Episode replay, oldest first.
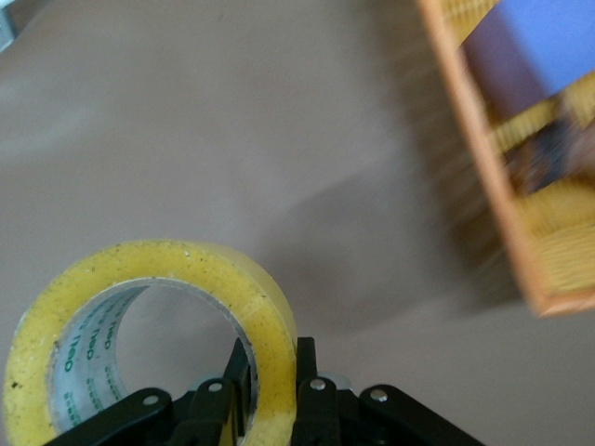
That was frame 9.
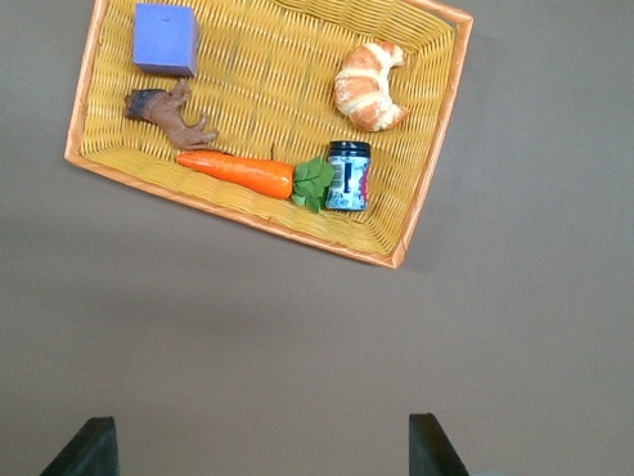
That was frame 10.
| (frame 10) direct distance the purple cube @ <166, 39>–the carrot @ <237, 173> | 16 cm |
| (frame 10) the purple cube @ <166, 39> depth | 52 cm |
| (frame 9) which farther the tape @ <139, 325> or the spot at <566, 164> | the tape @ <139, 325> |
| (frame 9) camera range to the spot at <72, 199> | 32 cm |
